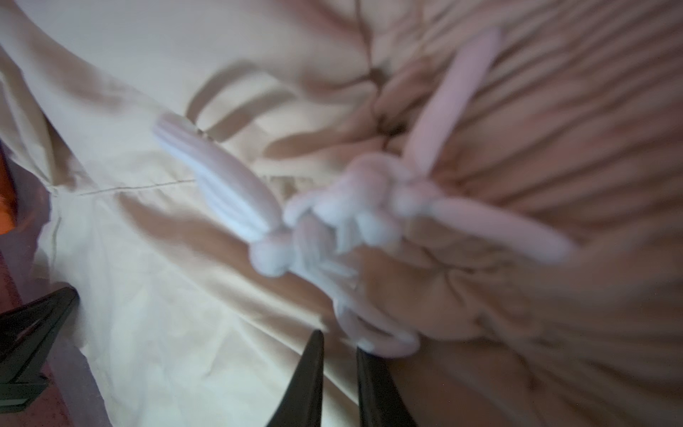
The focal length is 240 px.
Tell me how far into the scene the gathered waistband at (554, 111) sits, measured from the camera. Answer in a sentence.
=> The depth of the gathered waistband at (554, 111) is 5.0 cm.
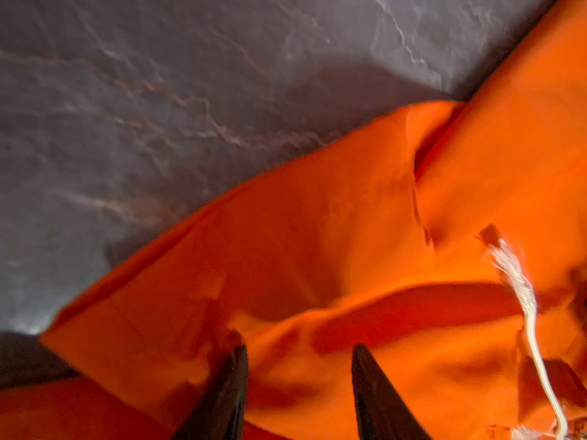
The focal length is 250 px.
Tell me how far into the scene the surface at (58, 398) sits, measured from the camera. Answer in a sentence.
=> The depth of the surface at (58, 398) is 7.7 cm.
